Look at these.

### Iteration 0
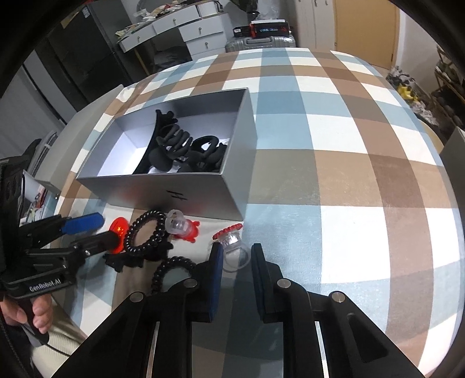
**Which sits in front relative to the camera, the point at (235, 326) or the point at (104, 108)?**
The point at (235, 326)

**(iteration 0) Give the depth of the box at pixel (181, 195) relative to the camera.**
121 millimeters

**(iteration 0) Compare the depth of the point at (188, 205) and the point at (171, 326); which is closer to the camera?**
The point at (171, 326)


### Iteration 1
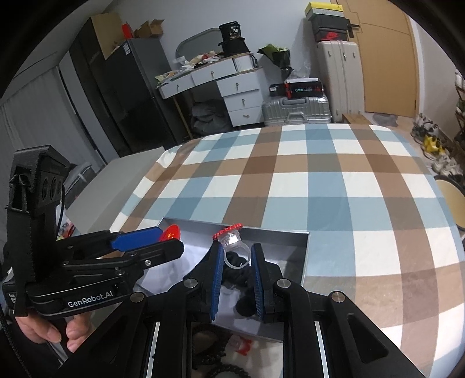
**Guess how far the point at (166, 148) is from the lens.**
1887 millimeters

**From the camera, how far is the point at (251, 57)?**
1107 millimeters

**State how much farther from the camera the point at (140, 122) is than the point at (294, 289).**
1625 millimeters

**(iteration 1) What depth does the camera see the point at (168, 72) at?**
1531 millimeters

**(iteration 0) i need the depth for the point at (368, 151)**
149 millimeters


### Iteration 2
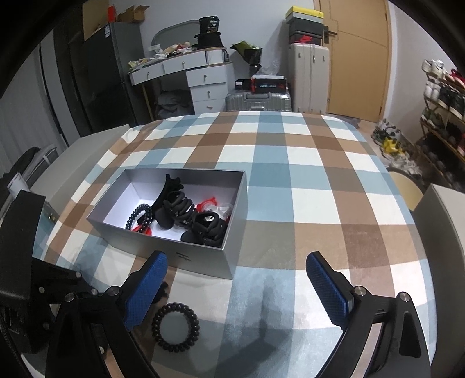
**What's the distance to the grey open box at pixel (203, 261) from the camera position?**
148 millimeters

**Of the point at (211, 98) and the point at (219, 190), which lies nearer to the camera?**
The point at (219, 190)

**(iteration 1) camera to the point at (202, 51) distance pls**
1316 millimeters

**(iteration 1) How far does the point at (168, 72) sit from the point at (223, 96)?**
921 millimeters

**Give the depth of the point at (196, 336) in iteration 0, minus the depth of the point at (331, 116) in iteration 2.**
-1468 millimeters

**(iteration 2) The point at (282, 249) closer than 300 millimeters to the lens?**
Yes

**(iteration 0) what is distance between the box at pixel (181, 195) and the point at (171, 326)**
89 millimeters

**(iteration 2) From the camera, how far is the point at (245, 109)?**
1149 millimeters

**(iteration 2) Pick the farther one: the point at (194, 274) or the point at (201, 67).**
The point at (201, 67)

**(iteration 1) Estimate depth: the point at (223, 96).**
1313 millimeters

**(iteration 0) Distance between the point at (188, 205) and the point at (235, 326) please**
99 millimeters

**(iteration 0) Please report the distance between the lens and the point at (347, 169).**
146 millimeters

